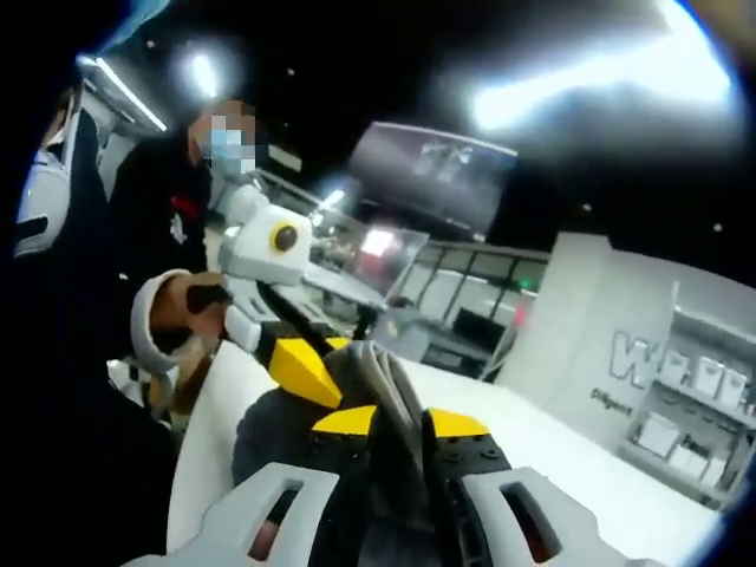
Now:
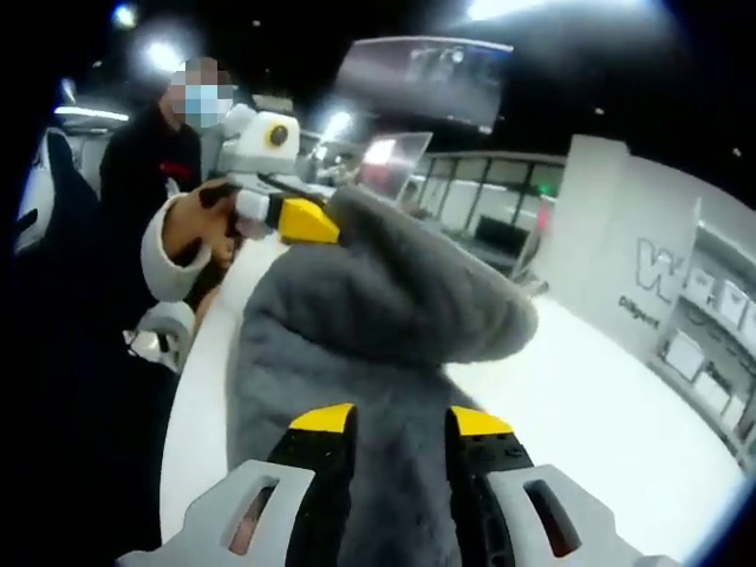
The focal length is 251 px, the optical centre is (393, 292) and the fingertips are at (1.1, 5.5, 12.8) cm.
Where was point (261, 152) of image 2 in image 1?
[263, 256]
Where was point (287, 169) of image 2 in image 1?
[291, 280]
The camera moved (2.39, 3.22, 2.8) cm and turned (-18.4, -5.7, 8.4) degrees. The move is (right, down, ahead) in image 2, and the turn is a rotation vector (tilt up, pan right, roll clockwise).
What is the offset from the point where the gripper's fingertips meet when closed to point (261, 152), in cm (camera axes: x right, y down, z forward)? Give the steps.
Match in image 1: (263, 256)
Lens distortion: too large to triangulate
Depth by eye ≈ 19.2 cm
Right of the camera ≈ -12.9 cm
Down from the camera ≈ -13.7 cm
From the fingertips = (right, down, depth) − fingertips = (-12.9, -13.7, 19.2) − (1.1, 5.5, 12.8) = (-14.0, -19.2, 6.4) cm
Would closing now pinch that exact spot? no
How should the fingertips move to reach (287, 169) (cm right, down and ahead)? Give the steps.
Match in image 1: (291, 280)
Lens distortion: too large to triangulate
Depth by eye ≈ 22.7 cm
Right of the camera ≈ -11.3 cm
Down from the camera ≈ -13.2 cm
From the fingertips = (right, down, depth) − fingertips = (-11.3, -13.2, 22.7) − (1.1, 5.5, 12.8) = (-12.4, -18.7, 9.9) cm
Would closing now pinch that exact spot? no
